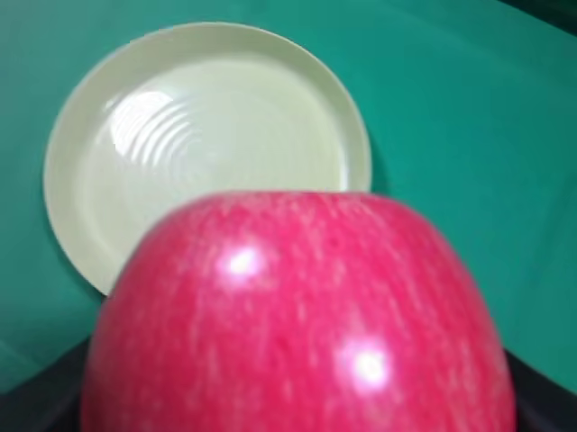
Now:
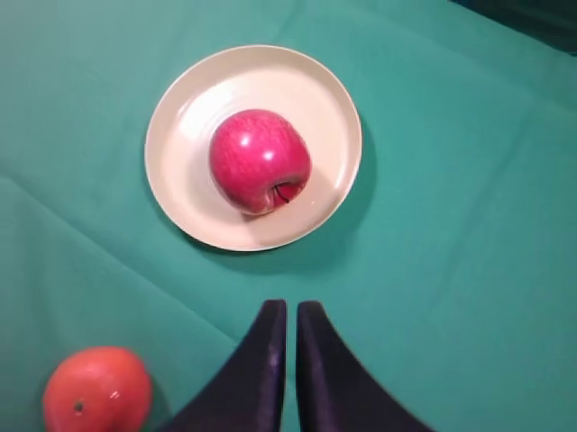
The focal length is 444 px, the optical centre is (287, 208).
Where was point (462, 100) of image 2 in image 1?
[481, 107]
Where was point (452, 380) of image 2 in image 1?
out of view
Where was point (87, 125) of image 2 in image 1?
out of view
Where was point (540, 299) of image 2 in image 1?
out of view
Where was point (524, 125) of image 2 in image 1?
[564, 142]
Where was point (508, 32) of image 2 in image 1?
[530, 26]
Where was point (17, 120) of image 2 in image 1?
out of view
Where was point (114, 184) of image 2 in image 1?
out of view
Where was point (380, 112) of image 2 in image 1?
[371, 120]
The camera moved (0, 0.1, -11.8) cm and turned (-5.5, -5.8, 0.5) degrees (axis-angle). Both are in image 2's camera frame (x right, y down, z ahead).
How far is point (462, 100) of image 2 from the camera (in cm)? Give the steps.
Match in image 1: (481, 107)
Lens distortion: small
With the camera's turn undone = (481, 107) rotated by (5.5, 5.8, -0.5) degrees = (543, 52)
Disparity in x = 543 - 462 = 81 px
Pixels from centre = 543 - 287 = 256 px
Depth = (focal length · move right - pixels from centre · move ahead) / disparity = (444 · 0 - 256 · (-11.8)) / 81 = (0 - (-3020.8)) / 81 = 3020.8 / 81 = 37.3 cm
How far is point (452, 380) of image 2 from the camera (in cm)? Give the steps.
Match in image 1: out of view, so can't triangulate
Depth by eye ≈ 33.0 cm
